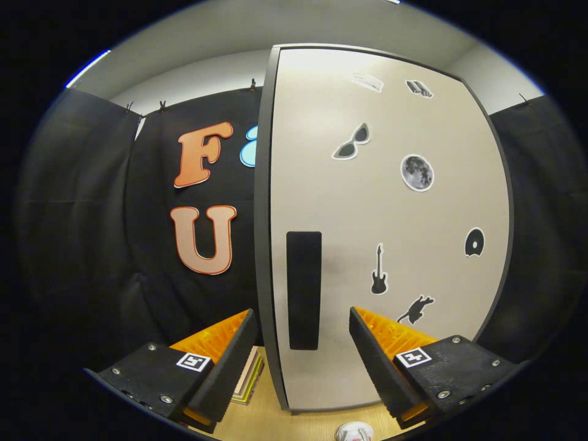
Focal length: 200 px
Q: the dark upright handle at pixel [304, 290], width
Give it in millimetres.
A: Roughly 30 millimetres.
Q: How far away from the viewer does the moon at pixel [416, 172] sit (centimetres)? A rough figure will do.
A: About 18 centimetres.
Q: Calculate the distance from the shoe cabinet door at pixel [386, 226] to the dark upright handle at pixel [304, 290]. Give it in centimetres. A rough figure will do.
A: Roughly 10 centimetres in a straight line.
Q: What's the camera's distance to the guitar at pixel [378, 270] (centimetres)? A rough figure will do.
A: Roughly 19 centimetres from the viewpoint.
